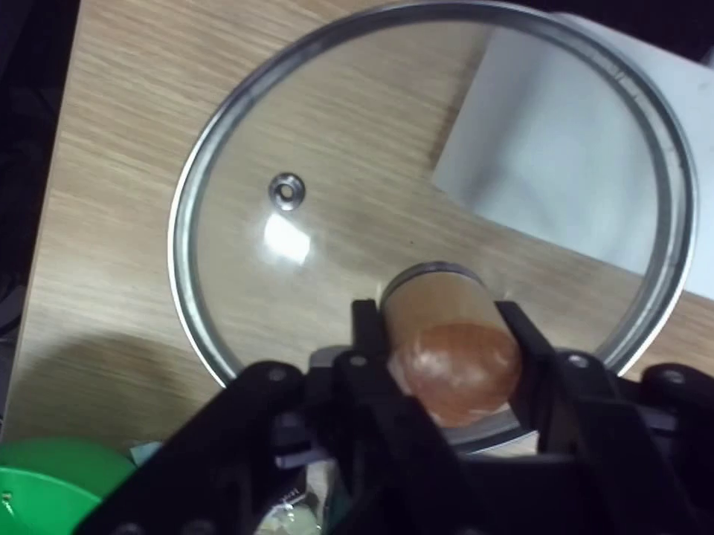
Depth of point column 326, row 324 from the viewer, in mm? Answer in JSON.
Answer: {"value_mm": 299}
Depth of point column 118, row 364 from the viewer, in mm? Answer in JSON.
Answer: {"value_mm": 303}
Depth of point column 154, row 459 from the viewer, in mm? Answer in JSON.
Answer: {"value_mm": 92}
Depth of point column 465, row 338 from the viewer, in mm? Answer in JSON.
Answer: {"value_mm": 138}
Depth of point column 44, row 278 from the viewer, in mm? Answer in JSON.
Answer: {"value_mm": 284}
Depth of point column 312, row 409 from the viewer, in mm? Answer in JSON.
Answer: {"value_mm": 116}
